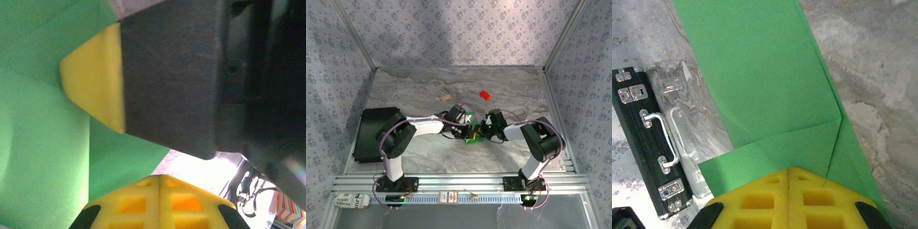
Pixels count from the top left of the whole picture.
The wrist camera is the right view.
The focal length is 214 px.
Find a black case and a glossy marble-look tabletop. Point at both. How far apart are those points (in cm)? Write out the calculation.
Black case: at (636, 117), depth ≈ 38.8 cm
Glossy marble-look tabletop: at (901, 82), depth ≈ 4.7 cm
Gap in the image plane ≈ 30.5 cm
Depth gap = 38.8 − 4.7 = 34.1 cm
Total distance = √(gap in the image plane² + depth gap²) = √(30.5² + 34.1²) = 45.7 cm
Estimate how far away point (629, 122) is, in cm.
38.6
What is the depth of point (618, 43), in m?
0.596
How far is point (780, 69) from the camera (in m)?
0.081
